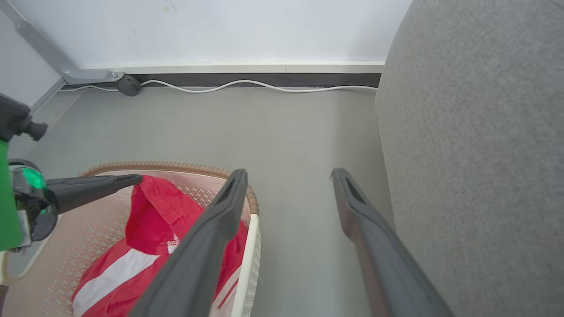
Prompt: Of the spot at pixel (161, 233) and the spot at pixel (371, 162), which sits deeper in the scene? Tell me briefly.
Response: The spot at pixel (371, 162), I'd say.

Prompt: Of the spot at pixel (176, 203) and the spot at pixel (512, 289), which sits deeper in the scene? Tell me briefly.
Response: The spot at pixel (176, 203), I'd say.

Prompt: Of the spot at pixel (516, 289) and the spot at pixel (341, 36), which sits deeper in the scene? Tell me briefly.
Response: The spot at pixel (341, 36), I'd say.

